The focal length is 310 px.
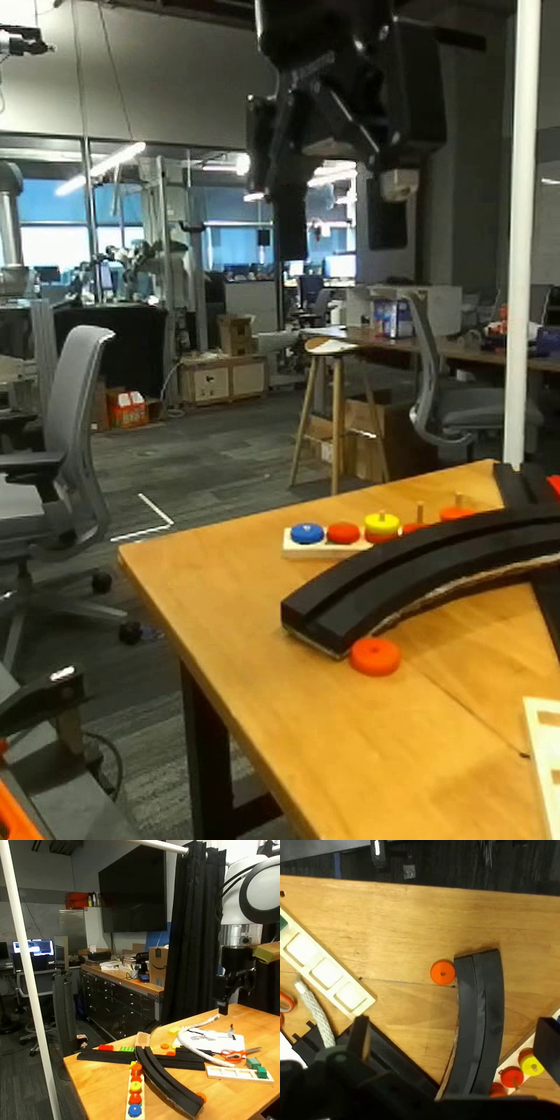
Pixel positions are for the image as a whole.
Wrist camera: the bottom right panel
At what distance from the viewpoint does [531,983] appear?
0.49m

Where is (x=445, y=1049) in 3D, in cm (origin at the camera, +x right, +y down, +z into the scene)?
(4.2, 11.6, 52.4)

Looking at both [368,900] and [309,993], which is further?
[309,993]

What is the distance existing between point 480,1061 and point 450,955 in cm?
17.0

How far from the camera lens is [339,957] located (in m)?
0.47

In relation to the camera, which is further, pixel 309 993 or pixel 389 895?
pixel 309 993

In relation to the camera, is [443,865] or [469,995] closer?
[469,995]

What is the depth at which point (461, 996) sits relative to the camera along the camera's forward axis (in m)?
0.47

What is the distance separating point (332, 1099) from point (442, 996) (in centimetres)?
38.7

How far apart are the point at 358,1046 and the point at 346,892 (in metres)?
0.35

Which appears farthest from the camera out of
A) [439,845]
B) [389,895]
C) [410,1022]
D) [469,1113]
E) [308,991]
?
[439,845]

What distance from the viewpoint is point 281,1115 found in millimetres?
83

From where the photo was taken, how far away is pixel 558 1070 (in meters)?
0.14

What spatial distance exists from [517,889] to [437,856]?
14.48 inches

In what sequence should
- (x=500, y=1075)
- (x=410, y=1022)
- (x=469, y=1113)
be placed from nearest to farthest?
(x=469, y=1113) < (x=410, y=1022) < (x=500, y=1075)

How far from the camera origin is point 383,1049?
50.8cm

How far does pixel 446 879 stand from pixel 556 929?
37.86 inches

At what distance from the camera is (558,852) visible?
1.33 metres

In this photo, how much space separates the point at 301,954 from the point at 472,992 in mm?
263

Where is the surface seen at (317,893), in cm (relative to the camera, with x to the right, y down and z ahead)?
(-14.5, -12.4, 43.5)

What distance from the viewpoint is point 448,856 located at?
1.32 metres

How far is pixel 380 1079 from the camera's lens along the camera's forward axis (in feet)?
0.31

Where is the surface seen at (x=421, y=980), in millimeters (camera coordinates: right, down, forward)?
(2, 1, 483)
